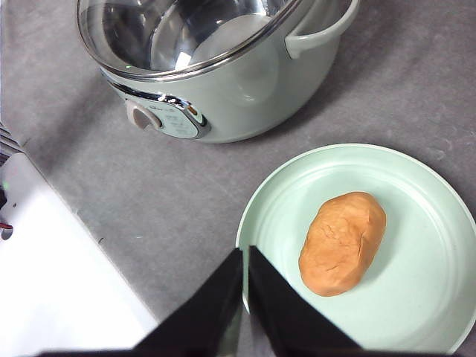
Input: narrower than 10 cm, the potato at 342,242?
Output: yes
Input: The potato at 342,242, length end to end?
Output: 9 cm
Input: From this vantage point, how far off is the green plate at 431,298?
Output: 27 cm
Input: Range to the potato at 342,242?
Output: 26 cm
